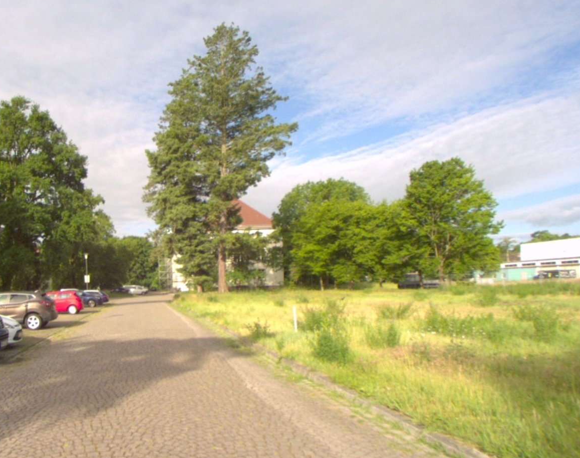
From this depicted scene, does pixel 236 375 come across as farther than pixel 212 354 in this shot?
No

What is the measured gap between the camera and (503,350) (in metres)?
10.4

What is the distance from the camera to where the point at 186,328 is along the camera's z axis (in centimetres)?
1729

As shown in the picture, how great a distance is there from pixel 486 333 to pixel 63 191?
54.0 meters

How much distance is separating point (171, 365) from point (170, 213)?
41873 millimetres

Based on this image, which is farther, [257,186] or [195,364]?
[257,186]

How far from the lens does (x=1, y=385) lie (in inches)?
268

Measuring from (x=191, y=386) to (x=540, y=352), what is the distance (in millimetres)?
7050

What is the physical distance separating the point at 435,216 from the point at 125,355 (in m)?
37.5

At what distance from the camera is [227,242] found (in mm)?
45929

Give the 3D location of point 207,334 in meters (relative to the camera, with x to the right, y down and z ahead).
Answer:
(-2.82, 3.62, 15.57)

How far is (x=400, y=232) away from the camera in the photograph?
48.8 m

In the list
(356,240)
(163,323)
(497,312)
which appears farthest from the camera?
(356,240)

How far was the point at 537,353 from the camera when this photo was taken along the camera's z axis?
10351 mm

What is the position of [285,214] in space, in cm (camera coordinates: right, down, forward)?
(-150, -220, 7722)

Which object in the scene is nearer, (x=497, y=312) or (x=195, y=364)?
(x=195, y=364)

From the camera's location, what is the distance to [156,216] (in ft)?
179

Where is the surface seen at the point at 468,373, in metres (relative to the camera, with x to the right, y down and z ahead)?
(2.50, 2.18, 7.66)

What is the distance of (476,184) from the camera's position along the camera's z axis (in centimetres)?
4384

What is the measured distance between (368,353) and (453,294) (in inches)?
1100

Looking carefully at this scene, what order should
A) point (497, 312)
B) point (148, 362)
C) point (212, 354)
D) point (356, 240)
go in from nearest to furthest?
1. point (148, 362)
2. point (212, 354)
3. point (497, 312)
4. point (356, 240)

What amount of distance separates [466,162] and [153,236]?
31770mm

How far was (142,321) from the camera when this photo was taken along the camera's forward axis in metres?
19.4
